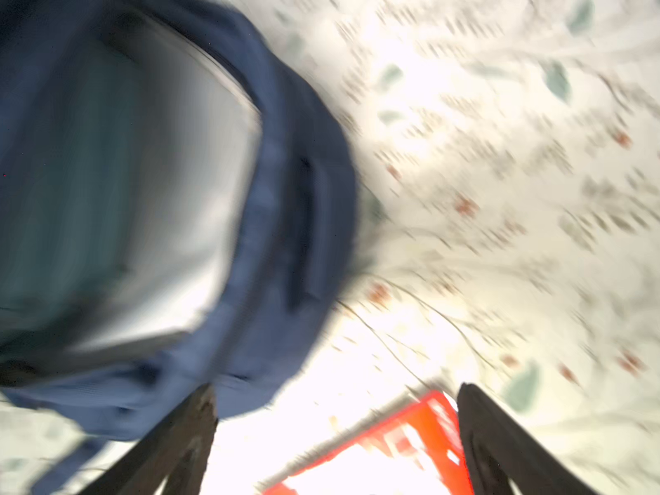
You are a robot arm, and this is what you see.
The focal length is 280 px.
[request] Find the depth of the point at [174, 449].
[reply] 0.073 m
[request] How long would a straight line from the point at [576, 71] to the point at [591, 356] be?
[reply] 0.191 m
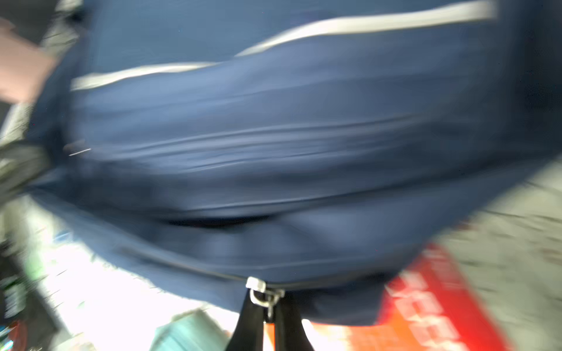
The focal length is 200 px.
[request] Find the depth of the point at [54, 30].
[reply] 0.379 m
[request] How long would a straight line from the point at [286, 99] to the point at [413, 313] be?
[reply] 0.182 m
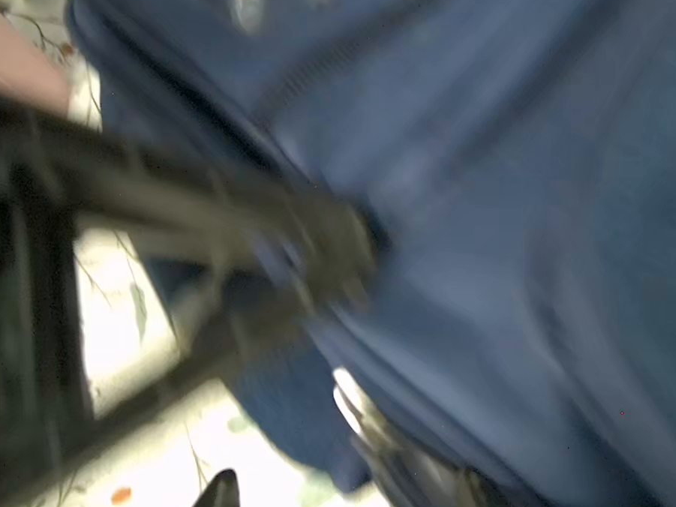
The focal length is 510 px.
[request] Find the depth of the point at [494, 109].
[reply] 0.110 m
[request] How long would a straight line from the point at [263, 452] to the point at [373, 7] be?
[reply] 0.181 m
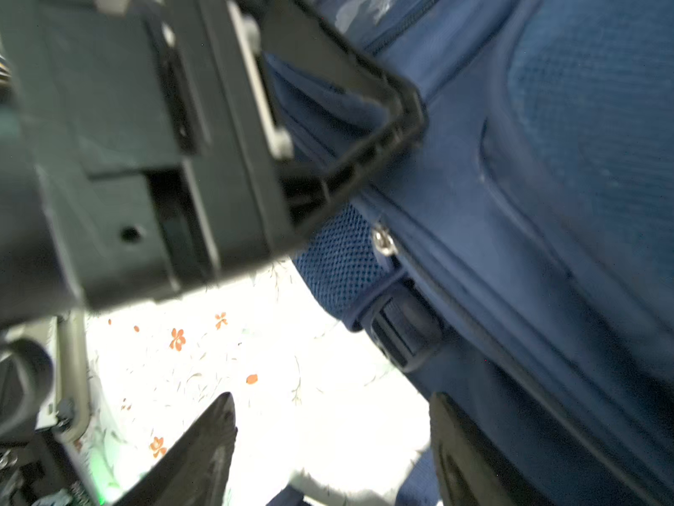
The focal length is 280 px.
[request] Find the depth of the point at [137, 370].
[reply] 0.254 m
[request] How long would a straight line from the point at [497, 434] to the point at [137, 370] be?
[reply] 0.280 m
